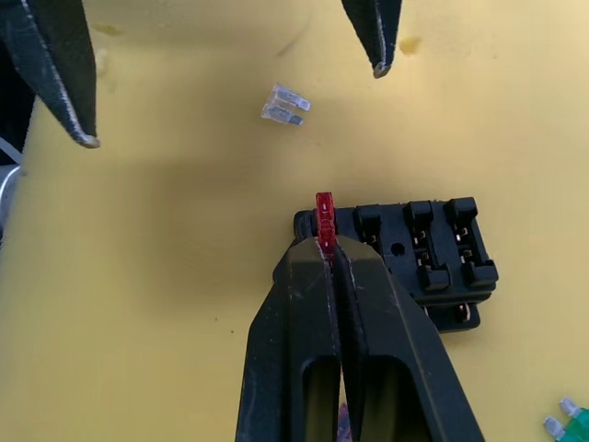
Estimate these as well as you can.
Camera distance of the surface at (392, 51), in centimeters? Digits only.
10.3
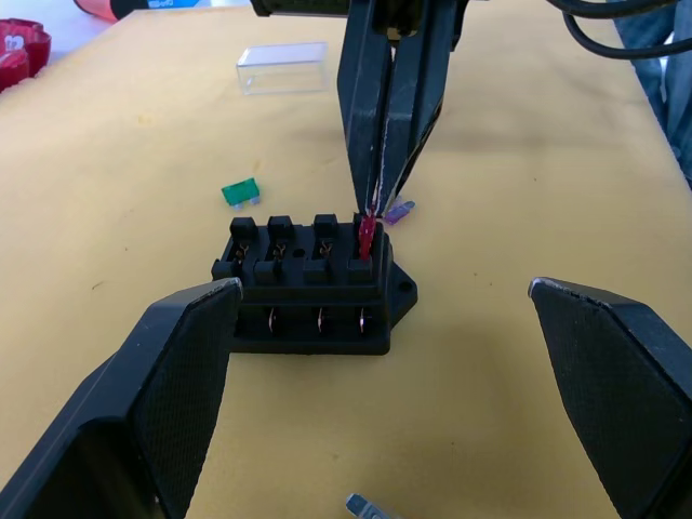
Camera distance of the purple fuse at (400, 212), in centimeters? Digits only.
20.0
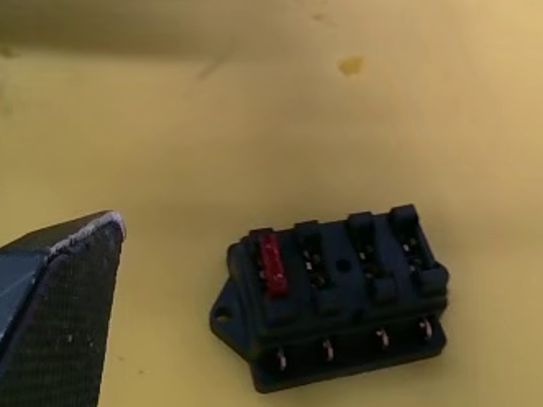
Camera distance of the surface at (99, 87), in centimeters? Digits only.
26.6
